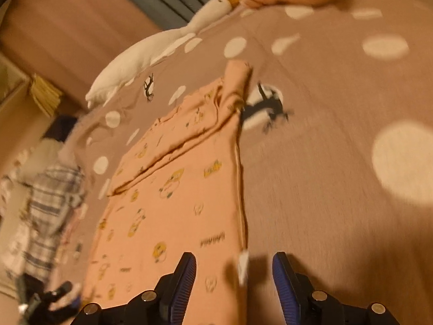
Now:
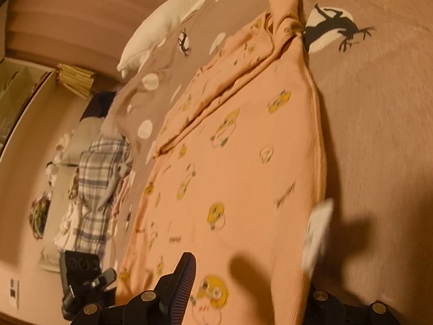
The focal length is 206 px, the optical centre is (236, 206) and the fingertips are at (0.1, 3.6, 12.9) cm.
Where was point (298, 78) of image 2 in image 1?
[228, 156]
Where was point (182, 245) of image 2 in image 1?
[132, 274]
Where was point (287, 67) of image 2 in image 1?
[222, 143]
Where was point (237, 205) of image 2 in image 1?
[176, 245]
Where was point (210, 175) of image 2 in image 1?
[156, 220]
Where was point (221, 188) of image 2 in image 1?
[165, 231]
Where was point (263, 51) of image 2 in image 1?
[209, 122]
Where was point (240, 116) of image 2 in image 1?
[183, 175]
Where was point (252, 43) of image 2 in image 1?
[203, 110]
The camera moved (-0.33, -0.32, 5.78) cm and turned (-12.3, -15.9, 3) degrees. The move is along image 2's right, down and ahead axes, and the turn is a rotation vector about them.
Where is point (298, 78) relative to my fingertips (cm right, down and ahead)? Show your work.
Match in image 1: (228, 156)
Lens distortion: too large to triangulate
Depth ≈ 12.3 cm
Right of the camera ≈ 4.5 cm
Down from the camera ≈ -9.2 cm
Offset = (right, down, depth) − fingertips = (4.5, -9.2, 12.3) − (0.1, 3.6, 12.9) = (4.4, -12.8, -0.6) cm
Between the fingers? no
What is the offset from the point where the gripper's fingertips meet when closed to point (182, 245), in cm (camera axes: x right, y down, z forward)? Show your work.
Match in image 1: (132, 274)
Lens distortion: too large to triangulate
Depth ≈ 20.0 cm
Right of the camera ≈ -5.4 cm
Down from the camera ≈ 4.0 cm
Offset = (right, down, depth) − fingertips = (-5.4, 4.0, 20.0) − (0.1, 3.6, 12.9) = (-5.5, 0.4, 7.1) cm
Between the fingers? no
